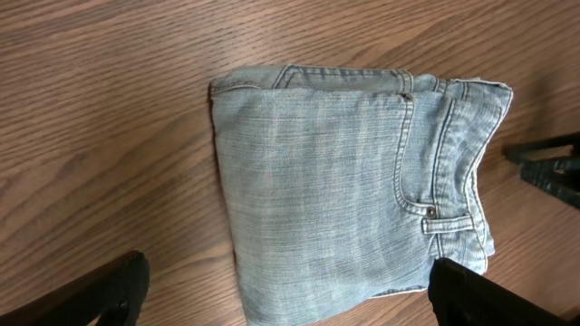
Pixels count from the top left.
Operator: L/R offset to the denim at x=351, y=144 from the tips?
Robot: Right by 48 mm
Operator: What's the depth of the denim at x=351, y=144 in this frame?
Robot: 233 mm
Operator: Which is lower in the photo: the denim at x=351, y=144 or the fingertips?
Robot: The fingertips
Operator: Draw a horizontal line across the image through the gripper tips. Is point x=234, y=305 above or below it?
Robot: Below
